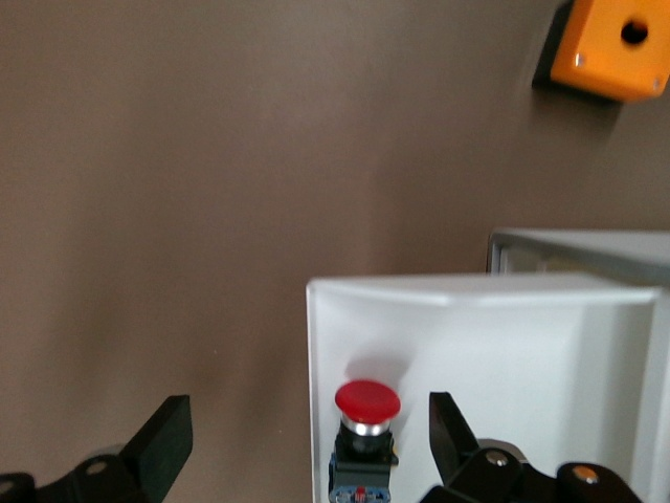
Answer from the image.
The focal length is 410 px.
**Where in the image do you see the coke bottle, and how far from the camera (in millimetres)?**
not in the image

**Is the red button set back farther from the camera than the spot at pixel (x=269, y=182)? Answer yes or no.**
no

